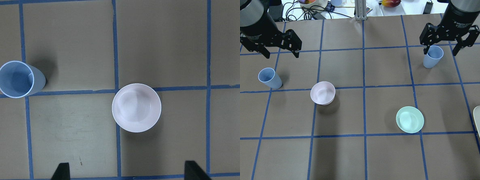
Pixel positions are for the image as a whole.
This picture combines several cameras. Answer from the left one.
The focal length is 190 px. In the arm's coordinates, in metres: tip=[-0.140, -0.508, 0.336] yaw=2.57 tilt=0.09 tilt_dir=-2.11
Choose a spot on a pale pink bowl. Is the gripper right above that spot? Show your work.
Pale pink bowl: at (136, 107)
Where the gripper would land: (117, 118)
Error right in the picture: about 0.051 m
Error up in the picture: about 0.024 m
Picture right, in the arm's axes = (cos(yaw), sin(yaw)) = (cos(2.57), sin(2.57)) = (-0.841, 0.541)
Picture up, in the arm's axes = (-sin(yaw), cos(yaw)) = (-0.541, -0.841)
Move = error right * picture right + error up * picture up = 0.051 * (-0.841, 0.541) + 0.024 * (-0.541, -0.841) = (-0.056, 0.007) m
New position = tip + move = (-0.140, -0.508) + (-0.056, 0.007) = (-0.196, -0.501) m
Length of the move = sqrt((-0.056)^2 + 0.007^2) = 0.056 m
Lined up (within 0.02 m)? 0.056 >= 0.02, so no
